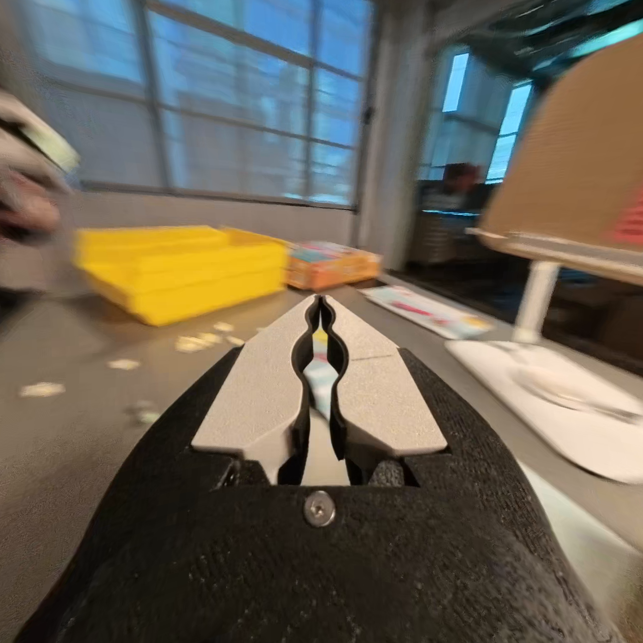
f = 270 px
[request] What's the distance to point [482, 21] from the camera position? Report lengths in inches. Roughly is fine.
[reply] 94 inches
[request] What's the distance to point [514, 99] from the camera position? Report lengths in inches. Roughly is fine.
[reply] 170 inches
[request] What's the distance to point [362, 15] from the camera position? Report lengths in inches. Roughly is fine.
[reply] 114 inches
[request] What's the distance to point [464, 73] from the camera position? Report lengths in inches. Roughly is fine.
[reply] 146 inches
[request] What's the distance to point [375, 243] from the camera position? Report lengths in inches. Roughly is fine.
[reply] 149 inches
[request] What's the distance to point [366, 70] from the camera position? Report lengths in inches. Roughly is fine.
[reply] 124 inches
